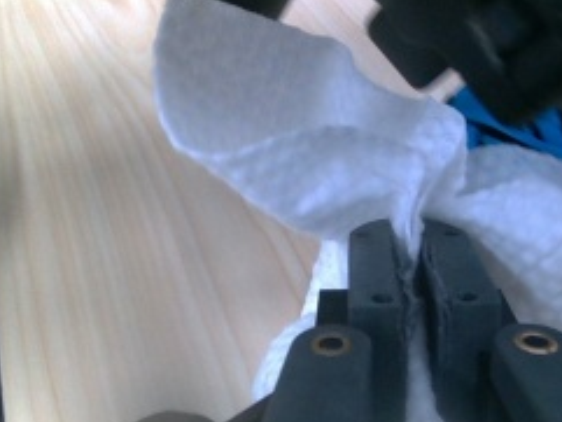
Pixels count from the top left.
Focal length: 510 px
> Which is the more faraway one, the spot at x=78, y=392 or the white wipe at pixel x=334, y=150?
The spot at x=78, y=392.
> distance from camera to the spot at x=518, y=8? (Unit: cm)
5.3 cm.
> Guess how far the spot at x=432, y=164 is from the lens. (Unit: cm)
8.7 cm.
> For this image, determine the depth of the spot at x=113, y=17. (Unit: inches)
9.6 in.
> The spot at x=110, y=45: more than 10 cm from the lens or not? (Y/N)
Y.
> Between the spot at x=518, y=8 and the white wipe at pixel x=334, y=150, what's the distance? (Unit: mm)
41 mm.
